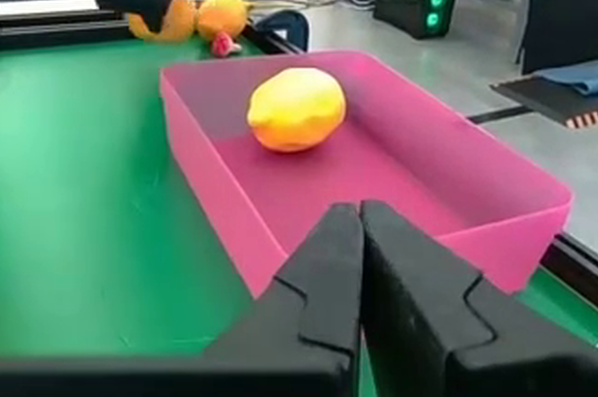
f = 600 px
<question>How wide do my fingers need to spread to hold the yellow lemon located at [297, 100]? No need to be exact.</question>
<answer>78 mm</answer>
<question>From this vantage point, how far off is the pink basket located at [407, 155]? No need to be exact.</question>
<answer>473 mm</answer>
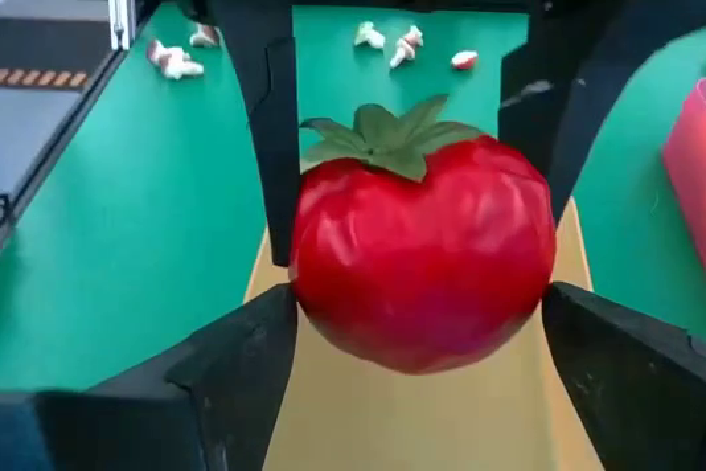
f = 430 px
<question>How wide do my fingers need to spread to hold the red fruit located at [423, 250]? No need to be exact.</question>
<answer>58 mm</answer>
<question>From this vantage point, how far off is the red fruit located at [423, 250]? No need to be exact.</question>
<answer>86 mm</answer>
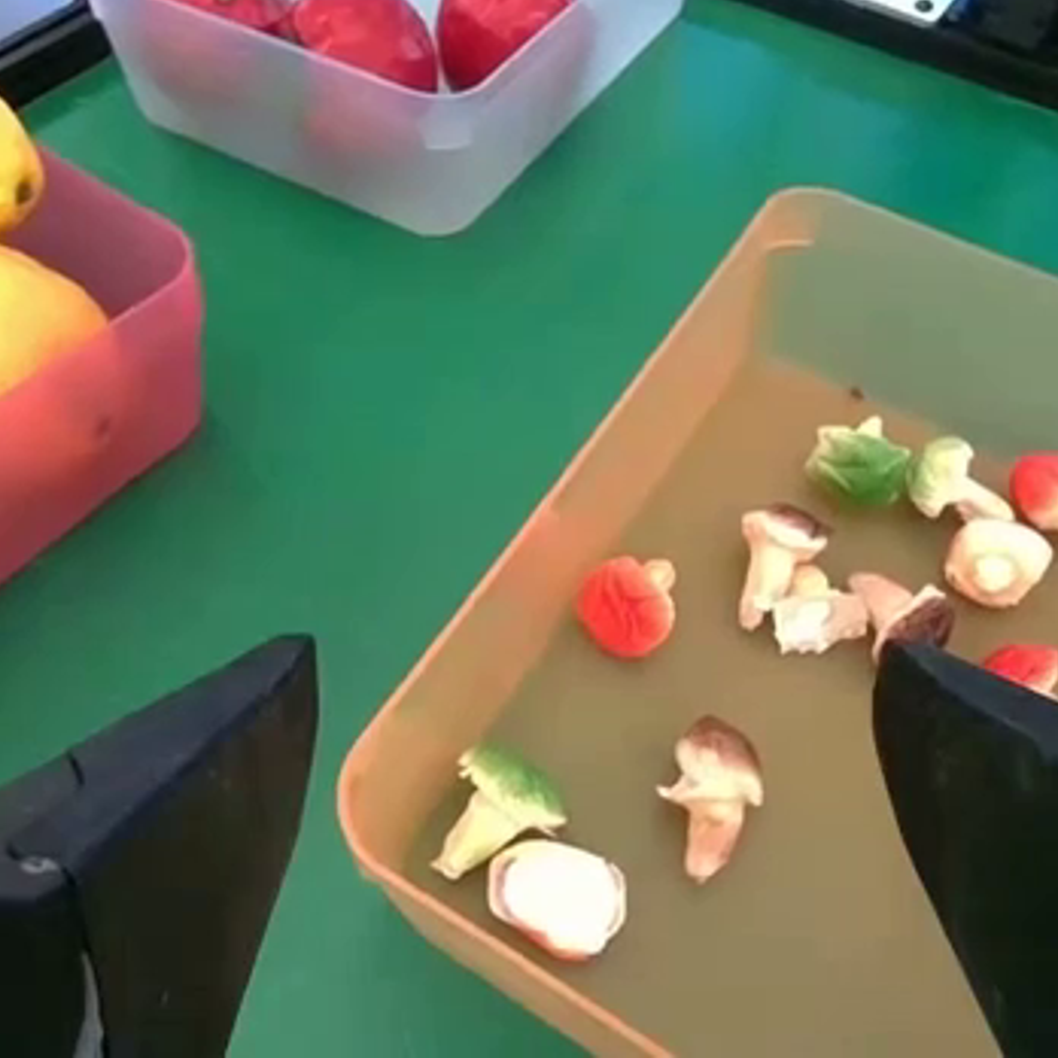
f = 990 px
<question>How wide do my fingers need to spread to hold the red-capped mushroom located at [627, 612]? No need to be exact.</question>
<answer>27 mm</answer>
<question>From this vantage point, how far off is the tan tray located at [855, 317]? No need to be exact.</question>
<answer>330 mm</answer>
